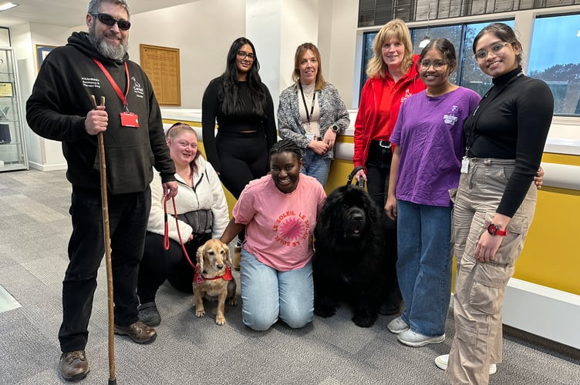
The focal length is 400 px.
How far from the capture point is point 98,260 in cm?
179

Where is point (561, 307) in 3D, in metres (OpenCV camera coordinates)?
(1.38, 0.58, 2.00)

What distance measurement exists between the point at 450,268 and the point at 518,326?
1.91 feet

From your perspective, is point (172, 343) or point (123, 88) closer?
point (123, 88)

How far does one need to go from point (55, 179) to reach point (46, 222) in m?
2.48

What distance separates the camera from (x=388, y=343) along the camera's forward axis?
2166 mm

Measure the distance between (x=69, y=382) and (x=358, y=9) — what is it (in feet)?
30.2

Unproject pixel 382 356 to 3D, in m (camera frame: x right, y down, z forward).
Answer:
(0.48, 0.85, 2.04)

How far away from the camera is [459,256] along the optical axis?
165cm

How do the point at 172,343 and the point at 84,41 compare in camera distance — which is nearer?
the point at 84,41

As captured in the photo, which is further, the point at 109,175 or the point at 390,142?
the point at 390,142

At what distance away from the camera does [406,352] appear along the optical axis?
6.84 feet

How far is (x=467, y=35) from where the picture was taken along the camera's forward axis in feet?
26.8

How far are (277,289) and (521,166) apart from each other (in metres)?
1.45

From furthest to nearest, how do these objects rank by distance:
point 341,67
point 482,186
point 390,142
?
point 341,67 > point 390,142 > point 482,186

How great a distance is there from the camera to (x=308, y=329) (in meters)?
2.28

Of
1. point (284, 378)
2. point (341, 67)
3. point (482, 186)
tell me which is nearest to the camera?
point (482, 186)

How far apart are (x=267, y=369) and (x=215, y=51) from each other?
24.6 ft

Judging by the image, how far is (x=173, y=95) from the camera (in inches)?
322

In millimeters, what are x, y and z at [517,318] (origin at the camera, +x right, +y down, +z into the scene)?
(1250, 691, 2168)

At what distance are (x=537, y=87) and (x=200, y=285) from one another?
6.23ft

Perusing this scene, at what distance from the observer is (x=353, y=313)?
95.9 inches

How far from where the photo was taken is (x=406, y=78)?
7.22 feet
